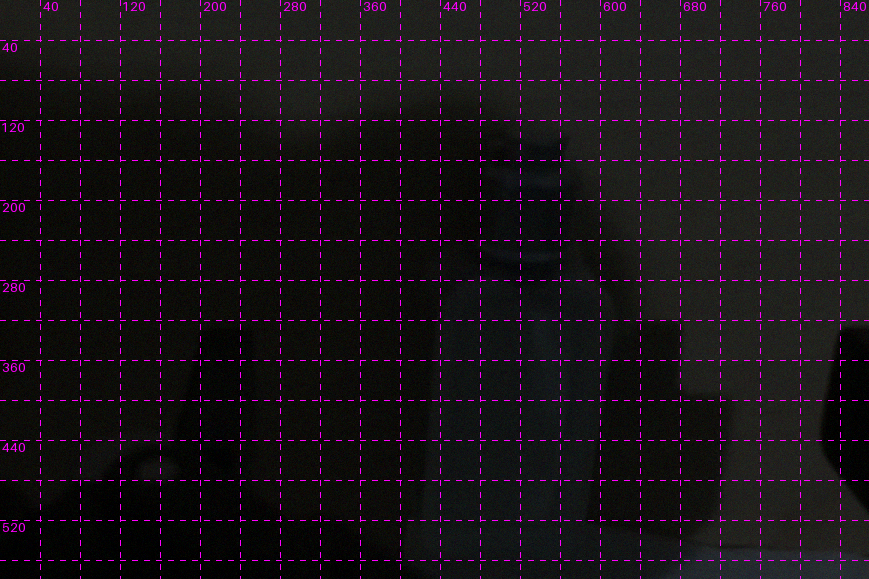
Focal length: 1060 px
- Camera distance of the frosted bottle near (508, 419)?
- About 7.3 in
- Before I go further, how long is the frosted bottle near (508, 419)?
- About 3.0 in
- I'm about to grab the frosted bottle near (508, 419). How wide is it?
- About 1.2 in
